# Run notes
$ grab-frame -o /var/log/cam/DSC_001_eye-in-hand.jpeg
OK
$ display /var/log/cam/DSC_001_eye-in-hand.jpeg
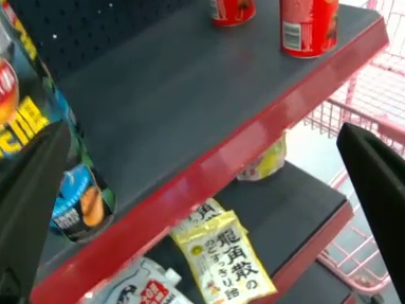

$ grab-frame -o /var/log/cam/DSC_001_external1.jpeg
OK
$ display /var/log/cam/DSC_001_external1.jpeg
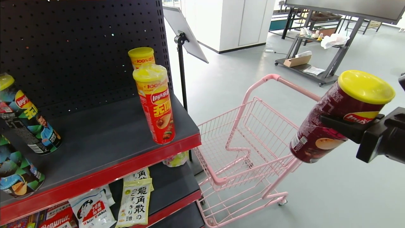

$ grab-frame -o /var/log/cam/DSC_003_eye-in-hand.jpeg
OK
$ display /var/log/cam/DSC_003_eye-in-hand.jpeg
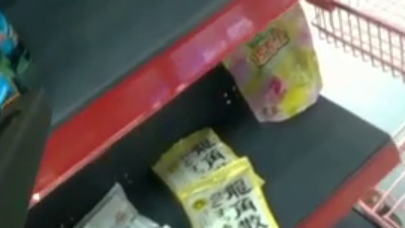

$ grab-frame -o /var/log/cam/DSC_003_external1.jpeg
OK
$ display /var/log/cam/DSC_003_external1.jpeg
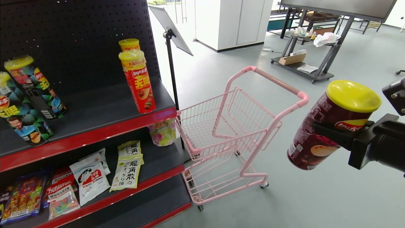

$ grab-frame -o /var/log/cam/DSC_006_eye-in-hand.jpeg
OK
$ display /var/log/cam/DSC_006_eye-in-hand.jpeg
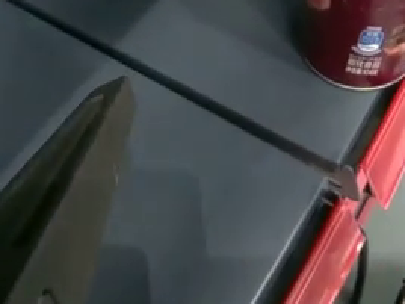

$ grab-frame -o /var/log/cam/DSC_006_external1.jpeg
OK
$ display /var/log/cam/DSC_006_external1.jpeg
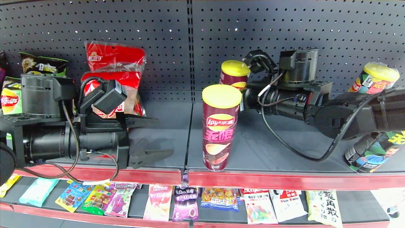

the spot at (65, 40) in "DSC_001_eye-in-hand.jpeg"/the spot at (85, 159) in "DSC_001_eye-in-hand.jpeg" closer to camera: the spot at (85, 159) in "DSC_001_eye-in-hand.jpeg"
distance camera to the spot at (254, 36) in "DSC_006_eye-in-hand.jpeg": 0.276 meters
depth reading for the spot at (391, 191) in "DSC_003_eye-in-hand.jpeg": 1.277 meters
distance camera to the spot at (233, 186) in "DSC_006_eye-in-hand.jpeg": 0.240 meters
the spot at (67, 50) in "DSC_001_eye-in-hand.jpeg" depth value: 0.523 meters
